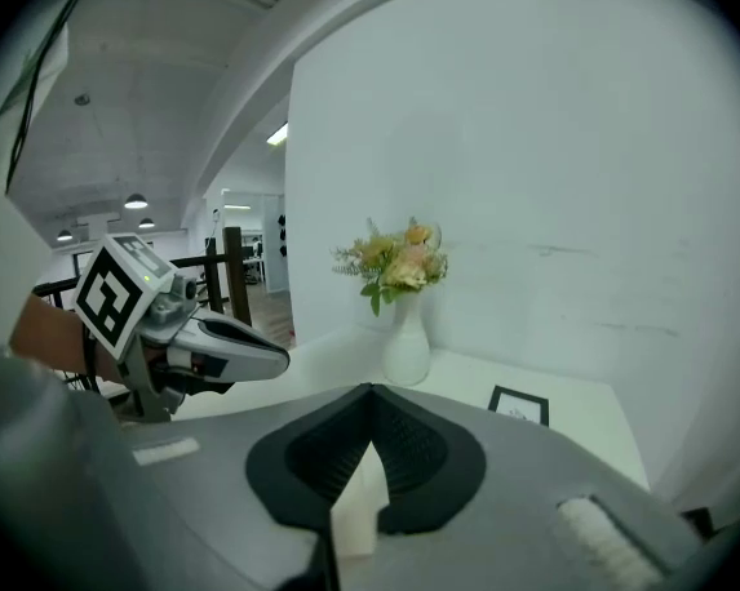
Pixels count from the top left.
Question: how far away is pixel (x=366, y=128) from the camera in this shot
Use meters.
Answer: Around 0.508 m

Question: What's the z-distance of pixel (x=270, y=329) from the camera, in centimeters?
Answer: Around 244.3 cm

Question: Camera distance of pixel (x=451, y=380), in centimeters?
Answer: Around 38.6 cm

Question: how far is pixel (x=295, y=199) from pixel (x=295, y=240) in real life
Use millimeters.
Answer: Around 185 mm

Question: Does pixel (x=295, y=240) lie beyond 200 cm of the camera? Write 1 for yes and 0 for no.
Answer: 0

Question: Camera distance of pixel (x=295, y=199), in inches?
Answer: Around 30.8 in

